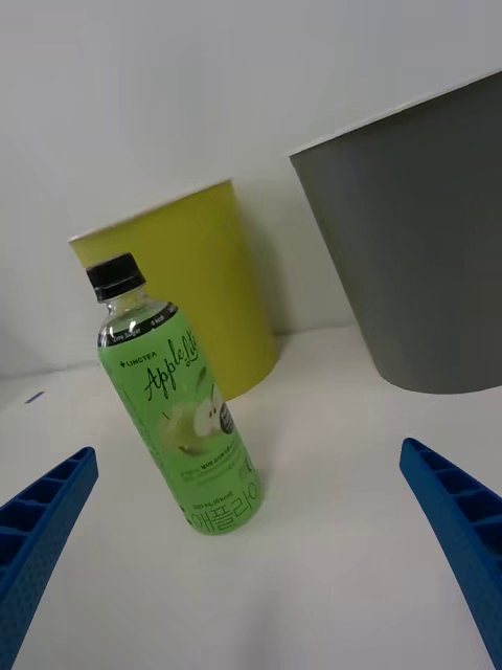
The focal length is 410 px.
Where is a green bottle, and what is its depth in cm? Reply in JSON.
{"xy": [157, 366], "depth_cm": 24.9}
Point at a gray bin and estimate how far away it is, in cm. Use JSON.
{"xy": [413, 224], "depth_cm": 29.1}
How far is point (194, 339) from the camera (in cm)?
27.1
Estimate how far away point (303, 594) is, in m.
0.23
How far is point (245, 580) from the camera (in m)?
0.26
